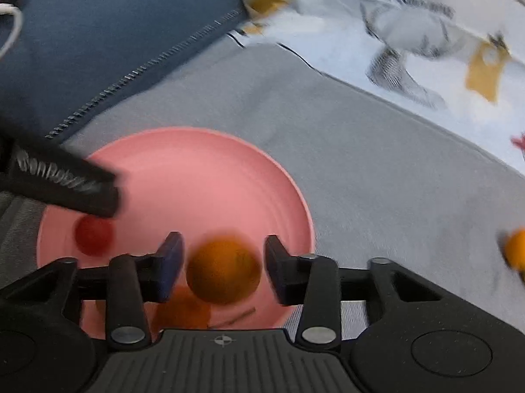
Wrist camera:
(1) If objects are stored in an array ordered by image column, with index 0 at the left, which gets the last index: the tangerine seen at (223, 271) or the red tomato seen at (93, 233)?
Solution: The tangerine.
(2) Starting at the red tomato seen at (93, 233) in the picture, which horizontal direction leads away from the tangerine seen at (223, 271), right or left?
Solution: Left.
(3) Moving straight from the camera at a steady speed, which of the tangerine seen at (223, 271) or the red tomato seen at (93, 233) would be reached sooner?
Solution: The tangerine.
